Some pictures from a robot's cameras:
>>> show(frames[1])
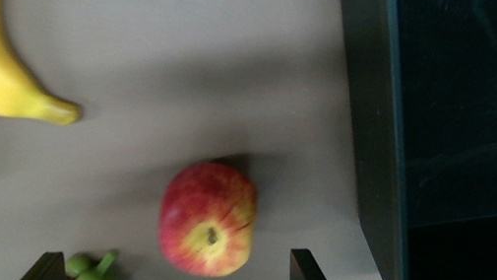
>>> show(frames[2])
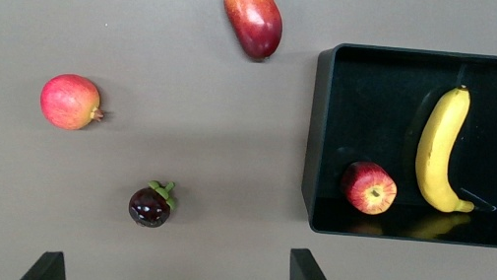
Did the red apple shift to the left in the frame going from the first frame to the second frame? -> no
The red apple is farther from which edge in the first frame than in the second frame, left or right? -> right
